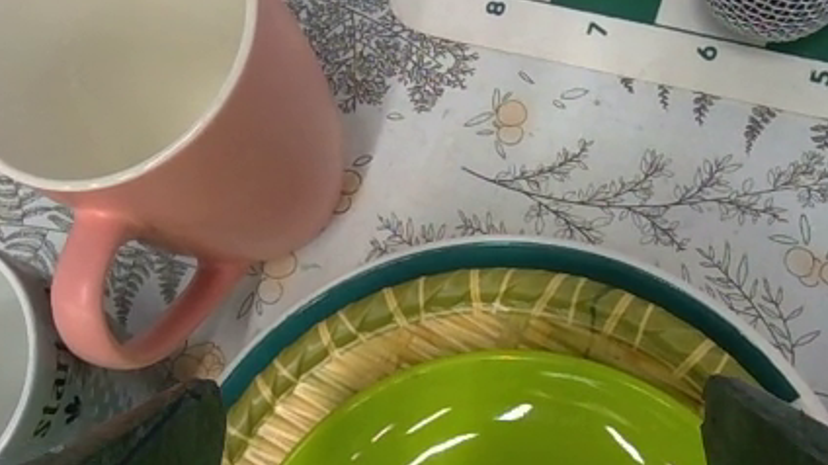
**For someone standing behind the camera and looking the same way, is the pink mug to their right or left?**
left

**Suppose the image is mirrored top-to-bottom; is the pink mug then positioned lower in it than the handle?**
yes

